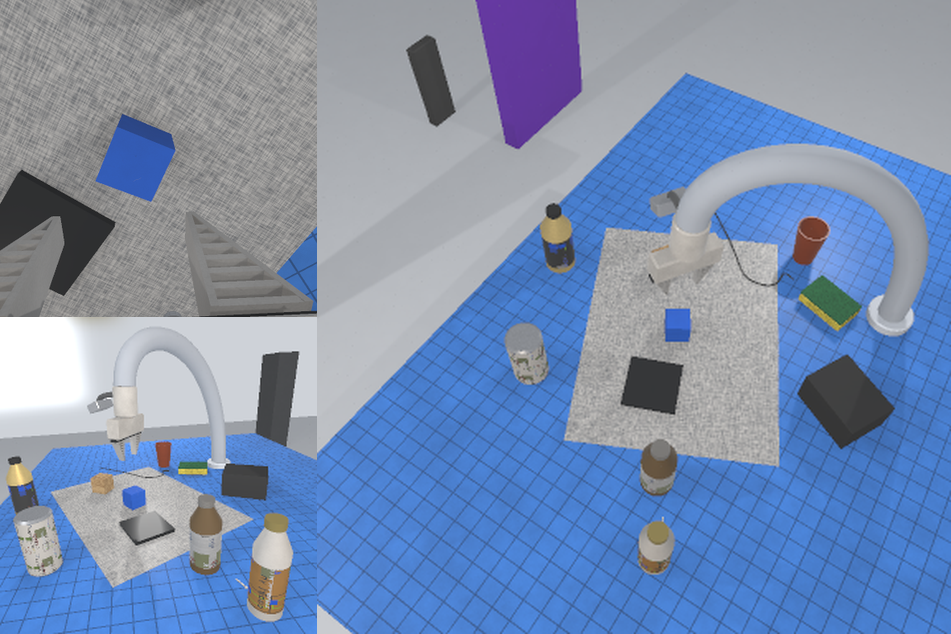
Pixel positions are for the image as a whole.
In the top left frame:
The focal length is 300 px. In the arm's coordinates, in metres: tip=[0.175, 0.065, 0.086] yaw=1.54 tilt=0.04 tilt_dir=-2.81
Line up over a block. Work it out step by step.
Block: at (136, 158)
Where the gripper would land: (134, 157)
Error right in the picture ≈ 0.001 m
Error up in the picture ≈ -0.001 m
Picture right, in the arm's axes = (cos(yaw), sin(yaw)) = (cos(1.54), sin(1.54)) = (0.031, 1.000)
Picture up, in the arm's axes = (-sin(yaw), cos(yaw)) = (-1.000, 0.031)
Move = error right × picture right + error up × picture up = 0.001 × (0.031, 1.000) + (-0.001) × (-1.000, 0.031) = (0.001, 0.001) m
Goal = tip + move = (0.175, 0.065) + (0.001, 0.001) = (0.176, 0.066) m
Length of the move = √(0.001² + 0.001²) = 0.001 m
Lined up already (within 0.02 m)? 0.001 < 0.02, so yes
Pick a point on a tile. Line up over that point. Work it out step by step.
Tile: at (34, 209)
Where the gripper would land: (134, 157)
Error right in the picture ≈ -0.099 m
Error up in the picture ≈ -0.063 m
Picture right, in the arm's axes = (cos(yaw), sin(yaw)) = (cos(1.54), sin(1.54)) = (0.031, 1.000)
Picture up, in the arm's axes = (-sin(yaw), cos(yaw)) = (-1.000, 0.031)
Move = error right × picture right + error up × picture up = -0.099 × (0.031, 1.000) + (-0.063) × (-1.000, 0.031) = (0.060, -0.101) m
Goal = tip + move = (0.175, 0.065) + (0.060, -0.101) = (0.235, -0.036) m
Length of the move = √(0.060² + (-0.101)²) = 0.117 m
Lined up already (within 0.02 m)? 0.117 ≥ 0.02, so no
